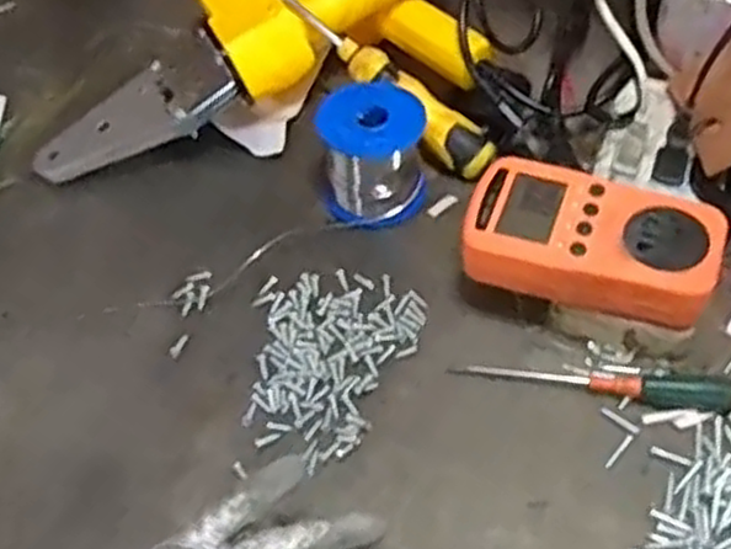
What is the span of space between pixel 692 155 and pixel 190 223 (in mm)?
299

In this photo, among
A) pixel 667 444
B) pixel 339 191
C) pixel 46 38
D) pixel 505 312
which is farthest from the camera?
pixel 46 38

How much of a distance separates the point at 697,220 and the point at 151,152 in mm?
334

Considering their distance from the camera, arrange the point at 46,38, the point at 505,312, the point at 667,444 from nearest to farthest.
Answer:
the point at 667,444 → the point at 505,312 → the point at 46,38

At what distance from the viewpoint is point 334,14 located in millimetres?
576

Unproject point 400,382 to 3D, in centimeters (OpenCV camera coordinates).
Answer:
(1.9, 5.8, 47.5)

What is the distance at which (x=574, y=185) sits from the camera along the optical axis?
464 mm

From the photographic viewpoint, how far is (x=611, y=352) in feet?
1.543

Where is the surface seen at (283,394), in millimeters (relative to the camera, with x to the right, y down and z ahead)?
(-43, 64, 473)

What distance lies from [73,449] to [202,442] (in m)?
0.067

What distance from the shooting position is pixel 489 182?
468 millimetres

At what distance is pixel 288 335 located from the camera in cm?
49.3

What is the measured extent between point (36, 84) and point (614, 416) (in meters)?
0.455

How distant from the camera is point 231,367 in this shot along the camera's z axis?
486 millimetres

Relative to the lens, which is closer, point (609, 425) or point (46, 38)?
point (609, 425)

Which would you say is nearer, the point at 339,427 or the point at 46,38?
the point at 339,427

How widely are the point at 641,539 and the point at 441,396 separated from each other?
4.89 inches

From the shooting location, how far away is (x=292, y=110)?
608 mm

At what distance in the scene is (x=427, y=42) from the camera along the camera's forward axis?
0.586m

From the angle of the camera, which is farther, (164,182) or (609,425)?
(164,182)

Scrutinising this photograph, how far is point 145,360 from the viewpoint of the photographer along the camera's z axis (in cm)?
49.2

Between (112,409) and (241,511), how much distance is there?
0.140m

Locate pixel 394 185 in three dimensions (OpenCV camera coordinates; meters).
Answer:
(0.017, -0.053, 0.533)
